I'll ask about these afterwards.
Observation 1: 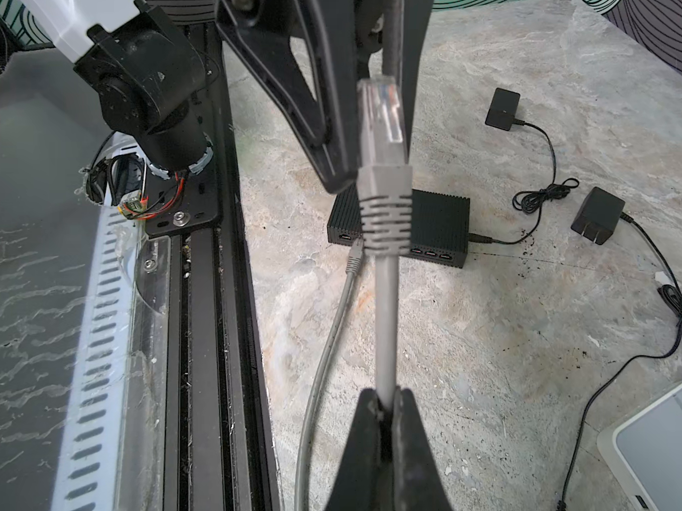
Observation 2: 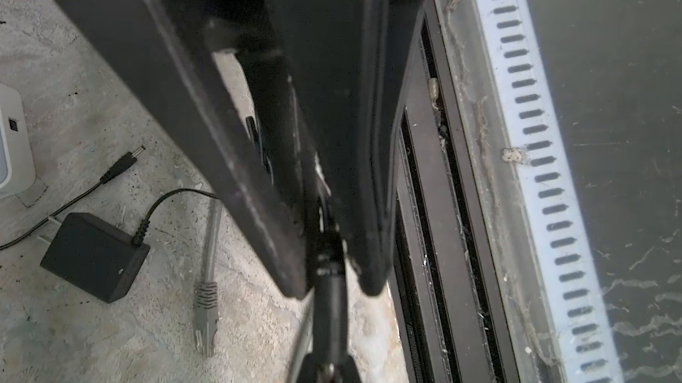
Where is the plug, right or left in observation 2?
Left
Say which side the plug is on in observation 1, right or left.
Right
